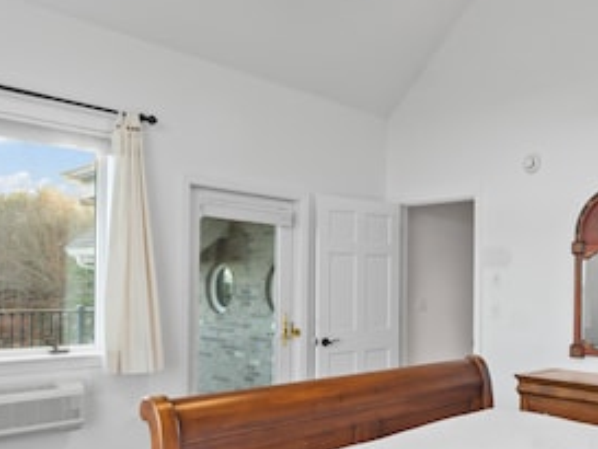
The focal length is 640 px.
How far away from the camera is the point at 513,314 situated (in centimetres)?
416

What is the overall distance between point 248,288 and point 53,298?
1.26 metres

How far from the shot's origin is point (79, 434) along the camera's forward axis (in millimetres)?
3680

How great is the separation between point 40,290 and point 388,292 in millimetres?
2407

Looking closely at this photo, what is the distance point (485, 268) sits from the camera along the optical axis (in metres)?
4.38

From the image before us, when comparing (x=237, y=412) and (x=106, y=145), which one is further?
(x=106, y=145)

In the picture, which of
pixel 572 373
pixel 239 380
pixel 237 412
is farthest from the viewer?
pixel 239 380

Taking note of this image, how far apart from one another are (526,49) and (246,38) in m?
1.85

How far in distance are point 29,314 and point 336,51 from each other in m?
2.52

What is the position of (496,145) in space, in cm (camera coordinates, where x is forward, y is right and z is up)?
(442, 141, 56)

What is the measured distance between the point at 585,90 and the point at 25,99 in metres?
3.18

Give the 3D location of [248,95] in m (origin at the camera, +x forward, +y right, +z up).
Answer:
(4.52, -0.29, 0.84)

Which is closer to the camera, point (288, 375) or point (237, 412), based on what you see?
point (237, 412)

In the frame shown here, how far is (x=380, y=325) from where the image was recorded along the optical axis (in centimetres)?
489

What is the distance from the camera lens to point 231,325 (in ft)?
14.8

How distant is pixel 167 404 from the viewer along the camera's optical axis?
178 centimetres

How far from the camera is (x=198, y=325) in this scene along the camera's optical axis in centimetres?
424

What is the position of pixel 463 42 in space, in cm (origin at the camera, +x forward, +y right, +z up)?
(471, 123, 133)

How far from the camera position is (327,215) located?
186 inches

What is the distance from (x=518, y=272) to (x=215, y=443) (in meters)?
2.95

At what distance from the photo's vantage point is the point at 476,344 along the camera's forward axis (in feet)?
14.3

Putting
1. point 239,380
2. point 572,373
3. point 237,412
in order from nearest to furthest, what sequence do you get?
point 237,412, point 572,373, point 239,380

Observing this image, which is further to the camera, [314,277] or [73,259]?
[314,277]
